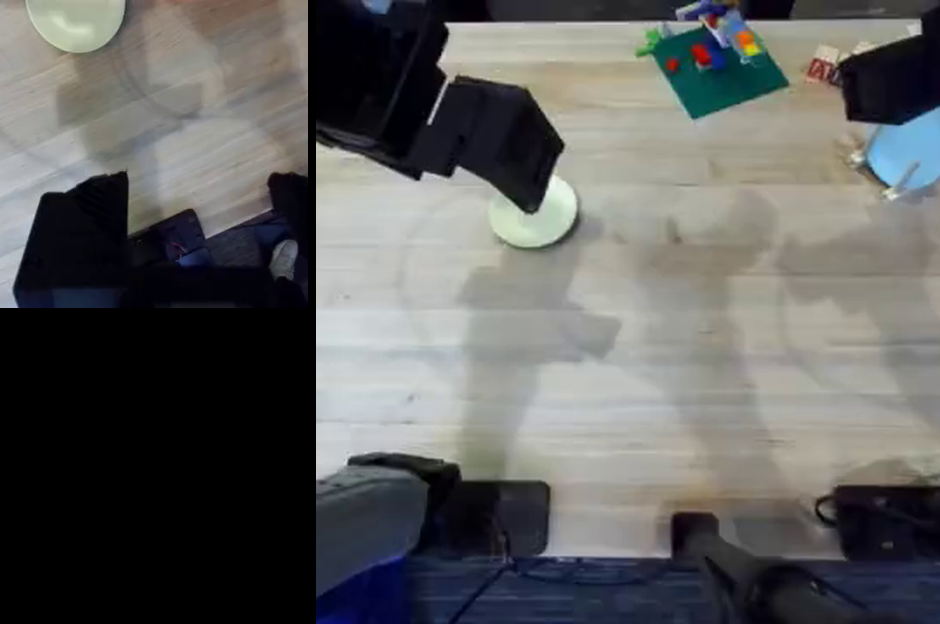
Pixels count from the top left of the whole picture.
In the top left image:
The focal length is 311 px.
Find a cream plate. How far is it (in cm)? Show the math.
Position in the image: (75, 21)
Opposite edges: (34, 26), (120, 26)
Size in pixels = 120 - 34 = 86 px
True size: about 10.2 cm
Depth = focal length * true size / size in pixels = 311 * 10.2 / 86 = 36.9 cm
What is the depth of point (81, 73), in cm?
40.3
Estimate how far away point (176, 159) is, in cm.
46.8
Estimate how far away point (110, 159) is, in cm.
45.2
